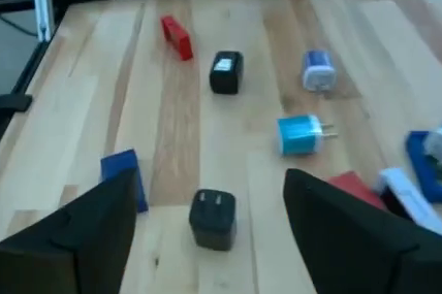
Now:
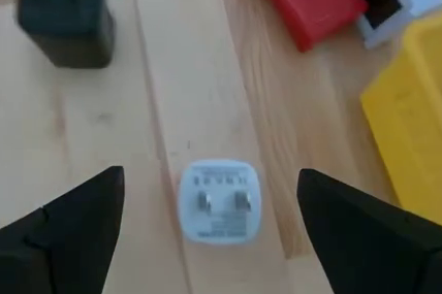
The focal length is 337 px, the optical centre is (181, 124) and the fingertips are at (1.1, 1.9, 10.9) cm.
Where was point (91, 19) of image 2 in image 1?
[227, 224]
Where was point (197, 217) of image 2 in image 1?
out of view
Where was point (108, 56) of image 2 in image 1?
[231, 245]
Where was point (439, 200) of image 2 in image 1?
out of view
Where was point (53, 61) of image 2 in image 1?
[197, 242]
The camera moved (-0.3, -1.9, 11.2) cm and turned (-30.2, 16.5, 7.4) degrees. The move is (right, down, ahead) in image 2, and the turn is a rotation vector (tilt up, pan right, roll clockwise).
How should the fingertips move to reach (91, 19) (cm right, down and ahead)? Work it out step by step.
Same point in image 1: (227, 224)
Lens distortion: small
With the camera's turn undone = (227, 224) rotated by (30.2, -16.5, -7.4) degrees = (128, 41)
Parallax in x = 128 - 91 = 37 px
Pixels from centre = 128 - 181 = -53 px
Depth = (focal length * move right - pixels from centre * move ahead) / parallax = (337 * (-0.3) - (-53) * 11.2) / 37 = (-101.1 - (-593.6)) / 37 = 492.5 / 37 = 13.3 cm
Right of the camera = (x - centre x) * depth / focal length = (91 - 181) * 13.3 / 337 = -3.6 cm
Down from the camera = (y - centre y) * depth / focal length = (19 - 124) * 13.3 / 337 = -4.1 cm
Offset = (right, down, depth) - fingertips = (-3.6, -4.1, 13.3) - (1.1, 1.9, 10.9) = (-4.7, -6.0, 2.4) cm
Between the fingers? no
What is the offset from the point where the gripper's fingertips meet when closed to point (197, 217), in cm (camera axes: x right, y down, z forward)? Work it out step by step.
Same point in image 1: out of view, so can't triangulate
Depth: about 11.8 cm
Right of the camera = (x - centre x) * depth / focal length = (197 - 181) * 11.8 / 337 = 0.6 cm
Down from the camera = (y - centre y) * depth / focal length = (217 - 124) * 11.8 / 337 = 3.3 cm
Offset = (right, down, depth) - fingertips = (0.6, 3.3, 11.8) - (1.1, 1.9, 10.9) = (-0.5, 1.4, 0.9) cm
Between the fingers? maybe
